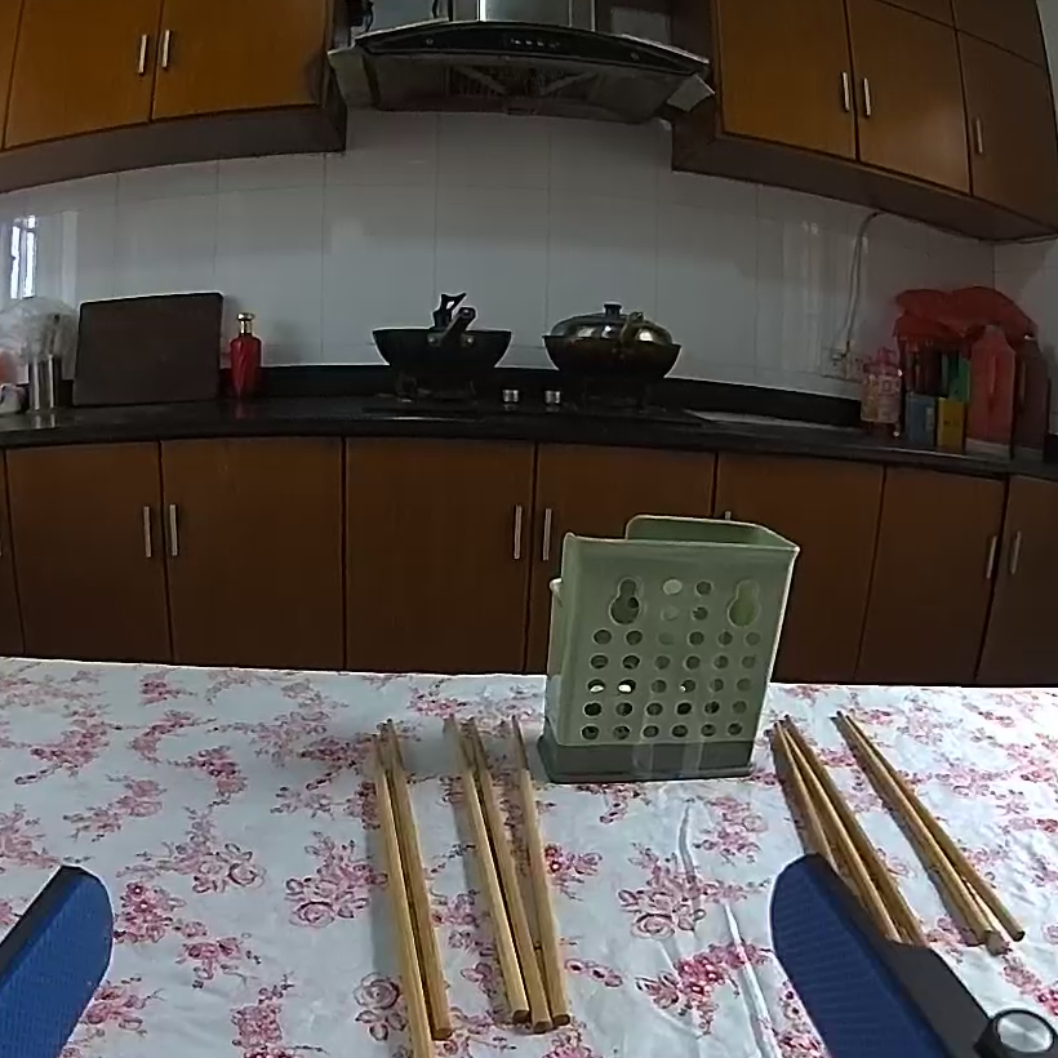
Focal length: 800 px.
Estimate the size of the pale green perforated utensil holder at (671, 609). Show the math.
True size ≈ 15.2 cm
Edge pixels: (659, 778), (678, 519)
Size in pixels = √((678 - 659)² + (778 - 519)²) = 260 px
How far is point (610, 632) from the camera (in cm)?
41.4
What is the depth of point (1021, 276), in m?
1.734
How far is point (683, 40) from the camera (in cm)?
157.6
